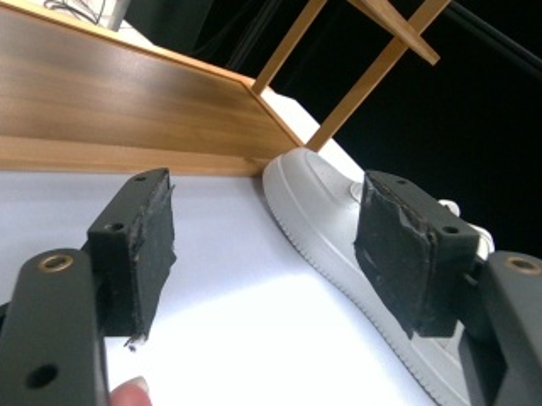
<question>Which of pixel (227,381) and pixel (265,175) is at the greater distance from the camera? Format: JSON</question>
<answer>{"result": "pixel (265,175)"}</answer>
<question>Between pixel (502,219) and the sneaker located at (317,210), how far is it, in cm? A rough figure will do. Format: JSON</question>
<answer>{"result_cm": 103}</answer>
<question>Can you estimate how far pixel (27,175) is from pixel (271,22), in cm? A rough figure will do. Format: JSON</question>
<answer>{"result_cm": 164}</answer>
<question>Is the sneaker located at (317,210) less than 20 centimeters from the camera? Format: JSON</question>
<answer>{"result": false}</answer>
<question>From this vantage point, how far off is pixel (271,22), in cm? A rough figure will do. Format: JSON</question>
<answer>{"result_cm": 164}</answer>
<question>What's farther from the viewpoint: pixel (27,175) or pixel (276,307)? Format: JSON</question>
<answer>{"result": "pixel (276,307)"}</answer>
<question>Looking at this photo, what's the depth of pixel (502,219), in cm? A rough figure will do. Format: JSON</question>
<answer>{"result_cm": 113}</answer>
